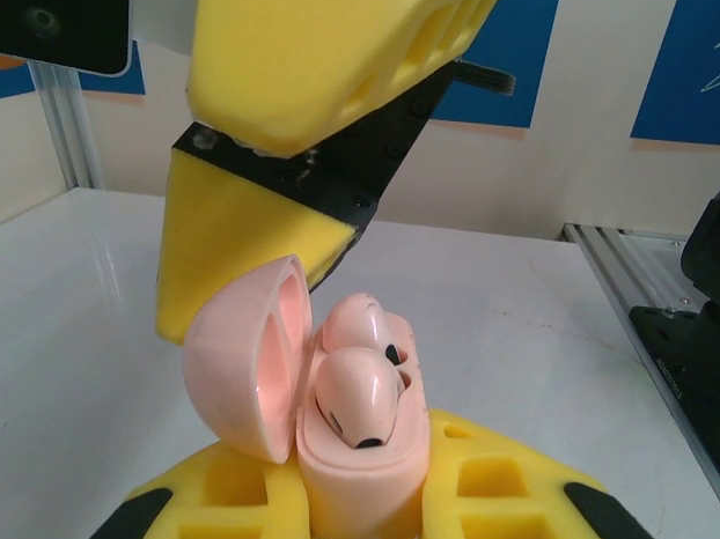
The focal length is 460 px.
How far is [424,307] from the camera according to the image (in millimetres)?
444

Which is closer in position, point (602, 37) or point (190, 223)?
point (190, 223)

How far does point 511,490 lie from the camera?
67 millimetres

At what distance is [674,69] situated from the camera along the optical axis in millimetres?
527

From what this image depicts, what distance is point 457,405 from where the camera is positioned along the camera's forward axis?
33.5 centimetres

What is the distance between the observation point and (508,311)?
44.3cm

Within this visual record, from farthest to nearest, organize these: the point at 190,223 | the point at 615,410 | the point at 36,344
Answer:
the point at 36,344 → the point at 615,410 → the point at 190,223

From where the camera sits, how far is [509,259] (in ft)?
1.755

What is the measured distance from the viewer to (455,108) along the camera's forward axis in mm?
587

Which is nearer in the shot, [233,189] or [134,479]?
[233,189]

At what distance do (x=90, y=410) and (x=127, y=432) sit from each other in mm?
38

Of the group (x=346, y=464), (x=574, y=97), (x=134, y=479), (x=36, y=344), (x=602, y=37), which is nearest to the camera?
(x=346, y=464)

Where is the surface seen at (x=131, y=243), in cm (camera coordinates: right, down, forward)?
(-26.6, -3.0, 52.6)

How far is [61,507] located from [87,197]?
497mm

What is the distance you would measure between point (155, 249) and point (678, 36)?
2.111ft

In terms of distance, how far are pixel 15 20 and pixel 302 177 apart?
3.29 inches

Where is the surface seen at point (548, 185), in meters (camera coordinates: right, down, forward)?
(0.256, -0.115, 0.617)

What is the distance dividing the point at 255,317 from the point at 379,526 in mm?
35

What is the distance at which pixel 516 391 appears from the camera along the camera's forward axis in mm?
350

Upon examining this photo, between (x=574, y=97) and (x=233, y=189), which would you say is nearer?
(x=233, y=189)

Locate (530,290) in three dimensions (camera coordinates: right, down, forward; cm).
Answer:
(18.0, 2.2, 47.8)

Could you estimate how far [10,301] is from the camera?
0.421 m

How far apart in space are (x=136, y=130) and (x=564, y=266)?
0.622 m
